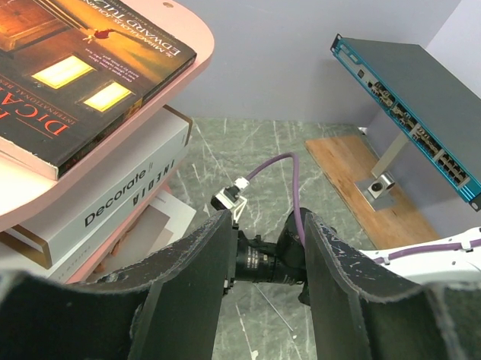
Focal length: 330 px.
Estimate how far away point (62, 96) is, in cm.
22.7
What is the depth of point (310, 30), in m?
0.77
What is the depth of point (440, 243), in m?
0.40
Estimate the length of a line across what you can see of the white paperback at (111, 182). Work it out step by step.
Actual size ≈ 21.7 cm
Edge pixels: (21, 252), (190, 123)
Size in pixels = √((190 - 21)² + (252 - 123)²) = 213 px
